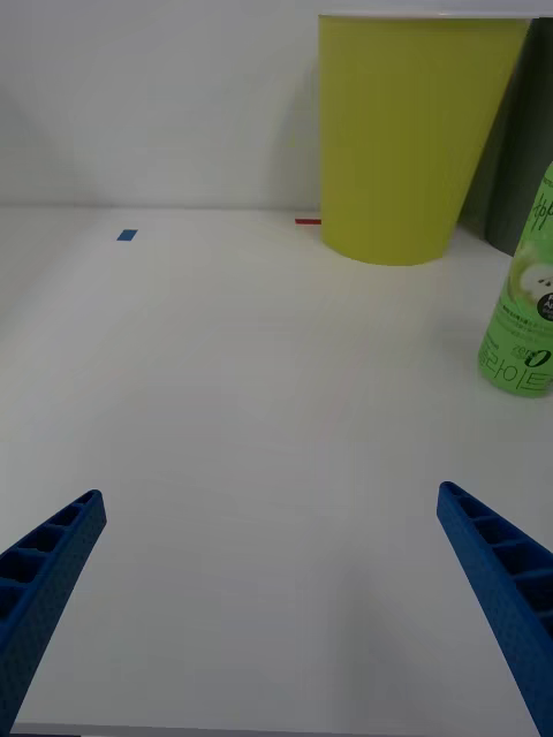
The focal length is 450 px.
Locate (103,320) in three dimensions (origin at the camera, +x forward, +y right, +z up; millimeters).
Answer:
(426, -162, 47)

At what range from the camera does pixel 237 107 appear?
1.879 feet

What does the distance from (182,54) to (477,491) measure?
1.892 feet

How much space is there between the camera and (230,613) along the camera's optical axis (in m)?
0.222

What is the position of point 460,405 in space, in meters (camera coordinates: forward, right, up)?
(0.337, 0.138, -0.026)

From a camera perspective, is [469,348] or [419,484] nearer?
[419,484]

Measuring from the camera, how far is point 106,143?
604mm

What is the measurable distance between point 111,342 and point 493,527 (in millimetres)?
351

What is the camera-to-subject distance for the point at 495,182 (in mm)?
550

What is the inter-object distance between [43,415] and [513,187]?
539mm

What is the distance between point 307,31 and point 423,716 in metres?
0.638

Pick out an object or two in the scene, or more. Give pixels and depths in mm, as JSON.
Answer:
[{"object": "PET bottle", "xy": [523, 311], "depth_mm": 309}]

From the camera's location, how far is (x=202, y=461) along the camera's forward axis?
29.6 centimetres

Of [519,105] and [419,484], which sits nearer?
[419,484]

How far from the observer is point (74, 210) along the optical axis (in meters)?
0.652

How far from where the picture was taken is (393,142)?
1.420 feet

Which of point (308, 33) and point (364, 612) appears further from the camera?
point (308, 33)

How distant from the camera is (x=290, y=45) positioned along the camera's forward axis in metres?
0.533
